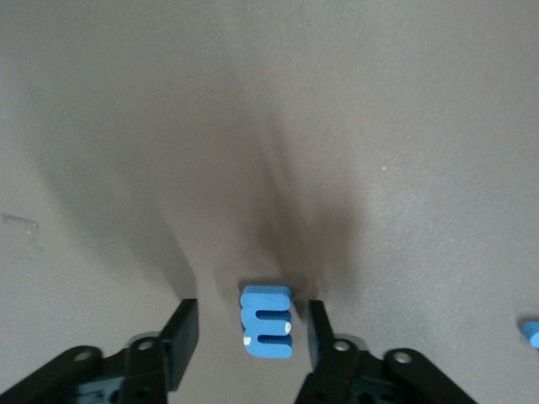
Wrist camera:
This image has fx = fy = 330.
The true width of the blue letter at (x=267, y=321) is 2.4 centimeters.
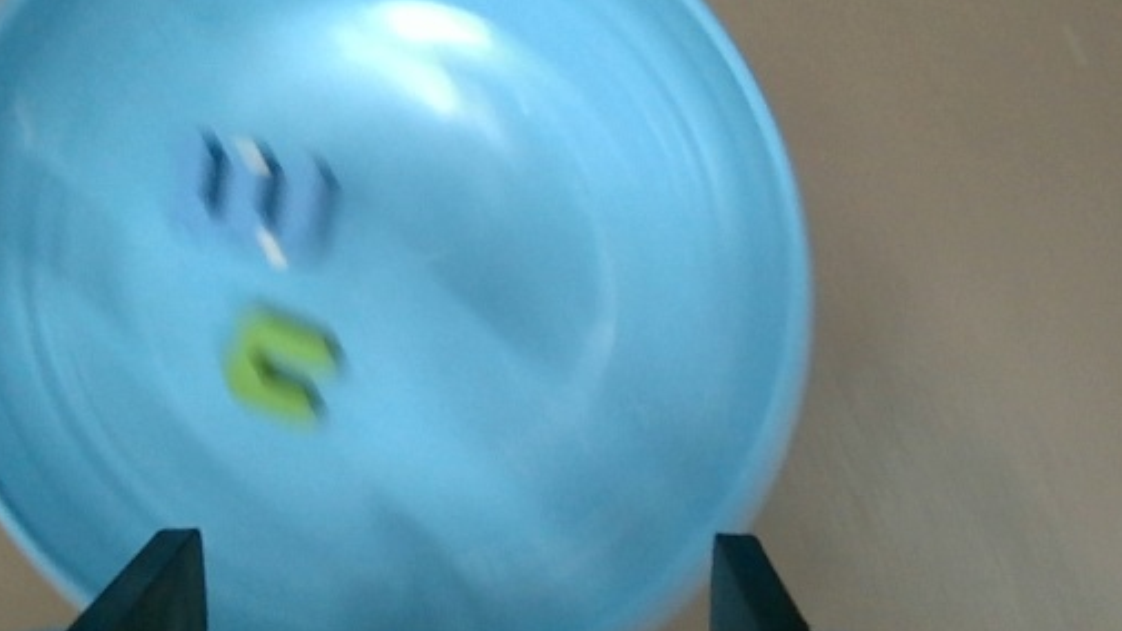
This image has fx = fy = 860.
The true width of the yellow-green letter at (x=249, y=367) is 2.3 centimeters.
